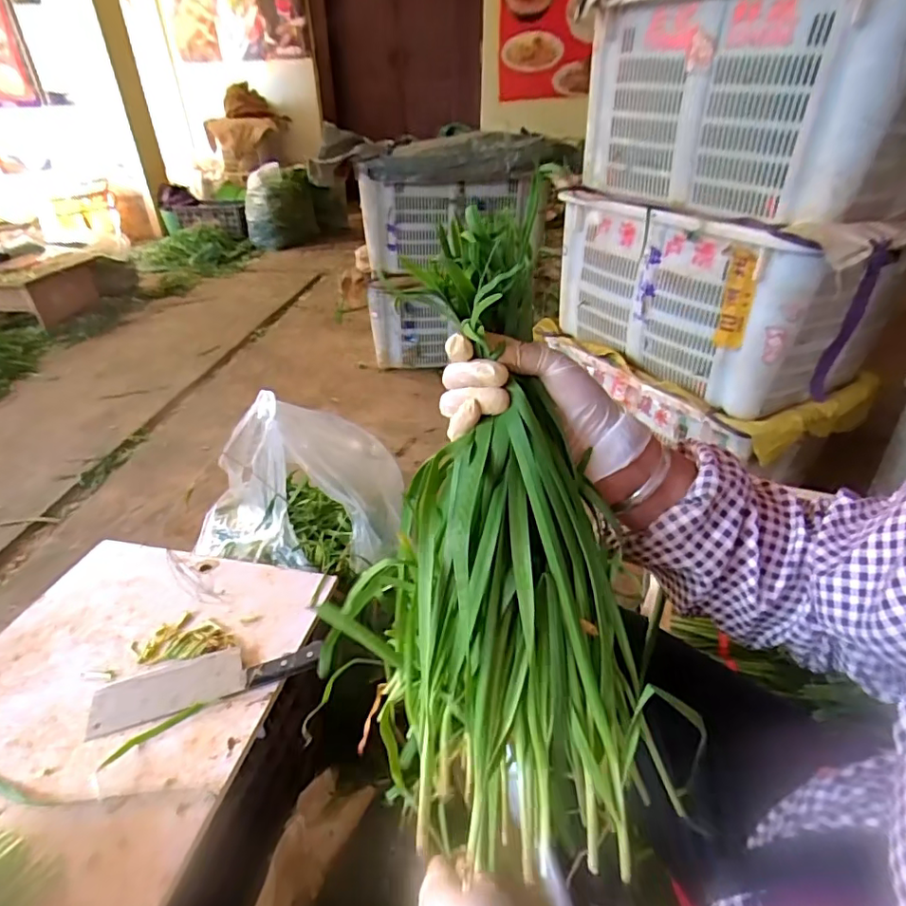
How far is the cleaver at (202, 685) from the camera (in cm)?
65.3
